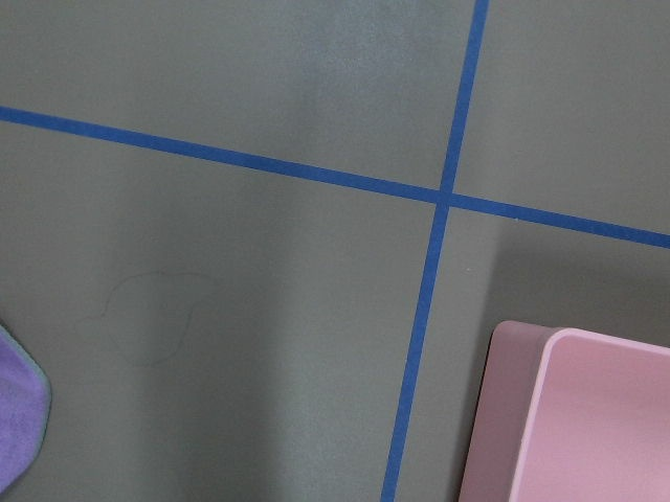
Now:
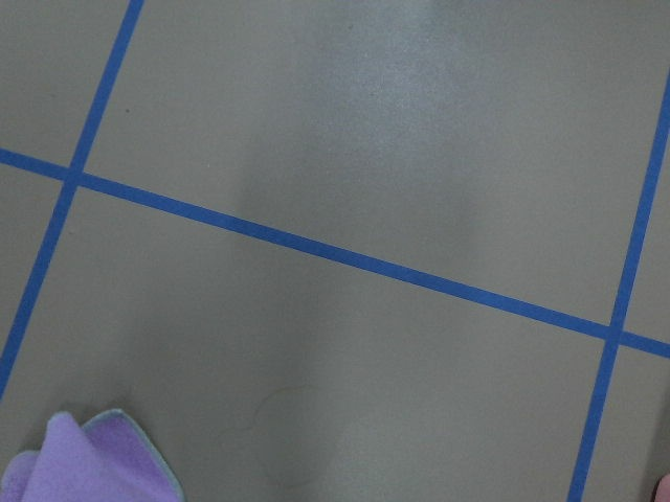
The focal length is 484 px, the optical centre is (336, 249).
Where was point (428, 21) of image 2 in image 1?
out of view
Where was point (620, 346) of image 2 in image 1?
[450, 208]
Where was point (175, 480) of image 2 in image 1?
[39, 368]
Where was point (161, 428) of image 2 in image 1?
[21, 323]
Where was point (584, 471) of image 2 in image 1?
[423, 326]
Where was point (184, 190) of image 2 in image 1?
[16, 97]
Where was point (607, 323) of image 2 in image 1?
[437, 188]
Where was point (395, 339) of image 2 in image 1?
[234, 221]
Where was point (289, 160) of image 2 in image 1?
[116, 58]
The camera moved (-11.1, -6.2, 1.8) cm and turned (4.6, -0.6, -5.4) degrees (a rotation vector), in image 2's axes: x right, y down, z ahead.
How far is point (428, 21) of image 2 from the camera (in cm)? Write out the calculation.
In image 1: out of view, so can't triangulate
Depth ≈ 35.7 cm
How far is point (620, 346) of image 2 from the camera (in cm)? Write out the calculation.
In image 1: (450, 208)
Lens distortion: small
With the camera's turn undone = (450, 208) rotated by (-4.6, 0.6, 5.4) degrees = (457, 258)
Shift in x = 457 − 620 = -163 px
Pixels from centre = 457 − 336 = 121 px
Depth = (focal length × move right − pixels from centre × move ahead) / shift = (484 × (-11.1) − 121 × 1.8) / (-163) = (-5372.4 − 217.8) / (-163) = -5590.2 / (-163) = 34.3 cm
